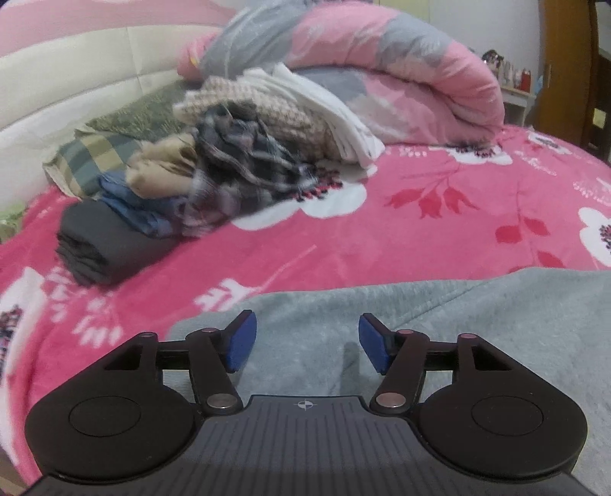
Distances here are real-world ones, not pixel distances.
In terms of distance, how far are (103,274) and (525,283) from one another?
1.254 ft

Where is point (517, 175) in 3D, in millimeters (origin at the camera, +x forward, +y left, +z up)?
(453, -430, 154)

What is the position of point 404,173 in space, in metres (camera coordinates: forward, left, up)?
(0.446, -0.164, 0.130)

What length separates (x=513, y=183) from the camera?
16.69 inches

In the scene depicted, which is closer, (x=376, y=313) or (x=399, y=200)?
(x=376, y=313)

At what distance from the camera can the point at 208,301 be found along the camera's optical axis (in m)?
0.227

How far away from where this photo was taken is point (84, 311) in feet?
0.667

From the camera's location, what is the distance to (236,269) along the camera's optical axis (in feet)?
0.860

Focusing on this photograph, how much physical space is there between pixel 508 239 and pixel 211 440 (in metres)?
0.371

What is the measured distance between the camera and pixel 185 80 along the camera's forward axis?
2.127 feet

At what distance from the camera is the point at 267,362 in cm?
15.4

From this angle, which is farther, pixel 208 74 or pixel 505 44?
pixel 505 44

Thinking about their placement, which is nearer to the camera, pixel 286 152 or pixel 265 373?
pixel 265 373

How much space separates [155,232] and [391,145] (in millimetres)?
487

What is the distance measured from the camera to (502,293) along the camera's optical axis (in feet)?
0.611

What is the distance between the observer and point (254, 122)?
36.3cm

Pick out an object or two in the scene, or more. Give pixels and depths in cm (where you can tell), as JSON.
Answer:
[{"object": "padded headboard", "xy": [76, 76]}, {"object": "folded dark garment", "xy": [99, 244], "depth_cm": 22.4}]

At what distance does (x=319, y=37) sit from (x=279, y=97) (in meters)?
0.223
